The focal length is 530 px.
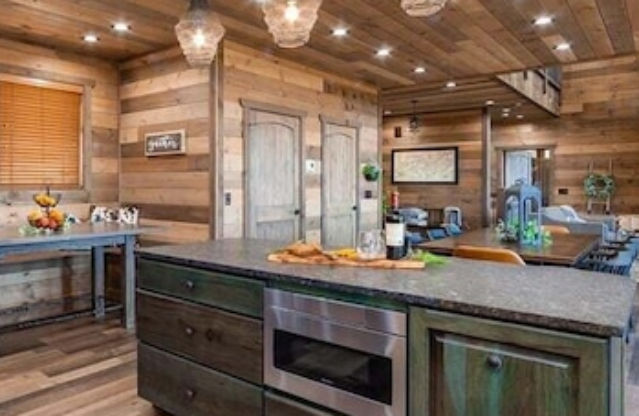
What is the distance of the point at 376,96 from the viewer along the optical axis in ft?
23.6

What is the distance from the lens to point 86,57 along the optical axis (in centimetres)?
503

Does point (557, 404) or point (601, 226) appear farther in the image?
point (601, 226)

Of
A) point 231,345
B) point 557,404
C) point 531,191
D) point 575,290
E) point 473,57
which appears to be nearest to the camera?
point 557,404

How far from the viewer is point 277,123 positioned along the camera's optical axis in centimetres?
540

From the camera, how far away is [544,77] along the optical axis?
9.95 metres

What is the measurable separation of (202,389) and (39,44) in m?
3.84

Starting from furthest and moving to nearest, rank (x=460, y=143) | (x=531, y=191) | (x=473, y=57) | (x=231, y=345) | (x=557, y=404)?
(x=460, y=143)
(x=473, y=57)
(x=531, y=191)
(x=231, y=345)
(x=557, y=404)

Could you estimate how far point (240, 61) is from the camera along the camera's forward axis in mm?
4935

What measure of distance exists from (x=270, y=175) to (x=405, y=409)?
3.78m

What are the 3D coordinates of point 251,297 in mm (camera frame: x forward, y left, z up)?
(2163, 289, -369)

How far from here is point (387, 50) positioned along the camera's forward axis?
17.7ft

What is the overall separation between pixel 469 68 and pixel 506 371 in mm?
5239

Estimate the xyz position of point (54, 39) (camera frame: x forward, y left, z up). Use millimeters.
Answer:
(4504, 2416, 1532)

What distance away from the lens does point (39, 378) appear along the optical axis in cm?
313

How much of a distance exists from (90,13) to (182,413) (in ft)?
10.2

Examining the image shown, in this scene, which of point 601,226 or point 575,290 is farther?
point 601,226

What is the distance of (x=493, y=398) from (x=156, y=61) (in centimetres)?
447

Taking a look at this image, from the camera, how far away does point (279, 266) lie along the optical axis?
7.14 feet

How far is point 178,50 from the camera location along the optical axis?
482 cm

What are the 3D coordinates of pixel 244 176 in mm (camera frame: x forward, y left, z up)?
(4971, 735, 298)

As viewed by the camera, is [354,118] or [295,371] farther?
[354,118]

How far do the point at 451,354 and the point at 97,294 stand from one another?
3776 mm
